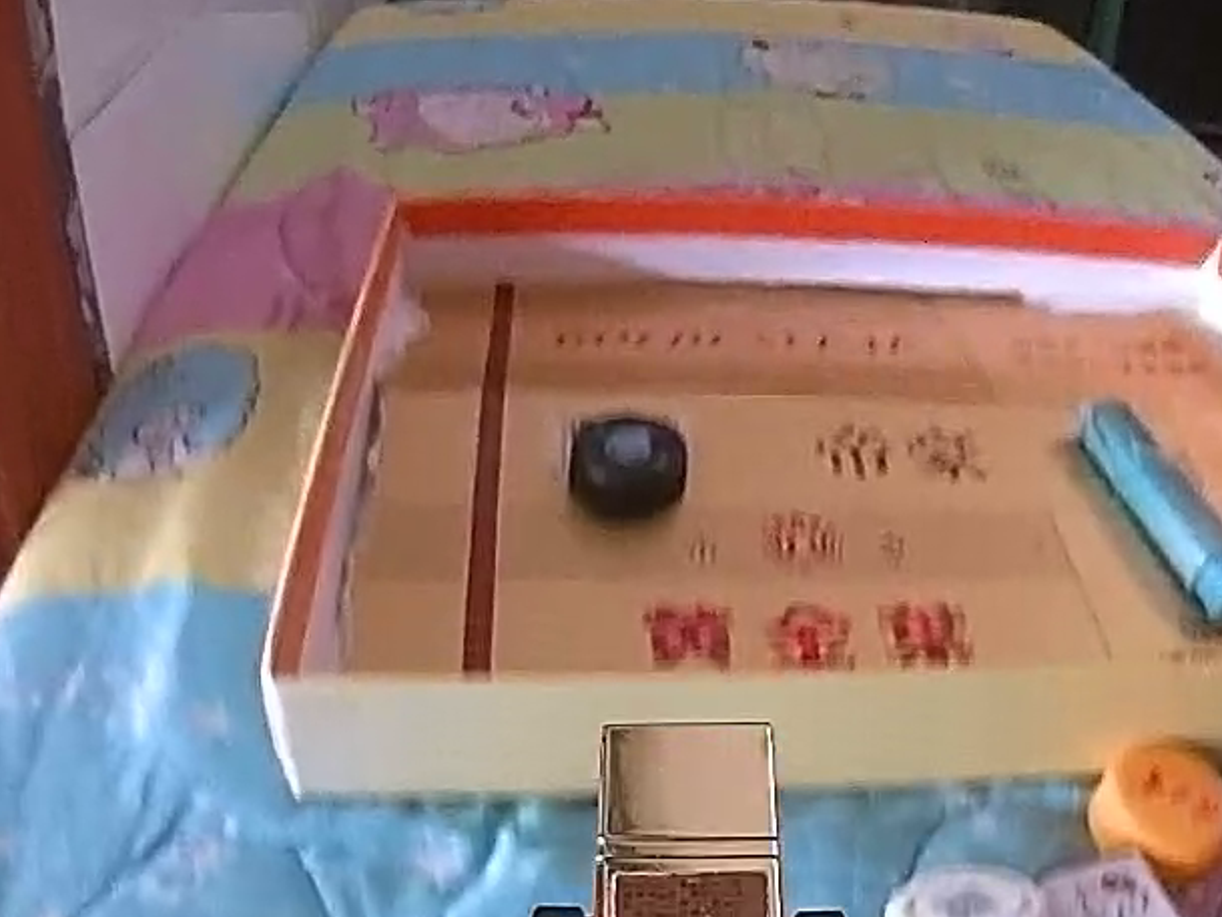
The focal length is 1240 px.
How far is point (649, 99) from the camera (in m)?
0.587
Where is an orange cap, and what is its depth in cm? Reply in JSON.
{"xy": [1162, 807], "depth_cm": 23.9}
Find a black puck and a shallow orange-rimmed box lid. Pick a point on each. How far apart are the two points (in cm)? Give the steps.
Black puck: pixel (623, 462), depth ≈ 30.4 cm
Shallow orange-rimmed box lid: pixel (398, 743), depth ≈ 23.2 cm
Gap across the image ≈ 7.4 cm
Depth gap = 30.4 - 23.2 = 7.2 cm
Straight-line distance = √(gap across the image² + depth gap²) = √(7.4² + 7.2²) = 10.3 cm
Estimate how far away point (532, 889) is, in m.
0.227
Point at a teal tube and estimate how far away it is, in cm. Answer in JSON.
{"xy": [1172, 518], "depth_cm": 31.2}
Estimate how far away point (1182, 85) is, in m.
2.198
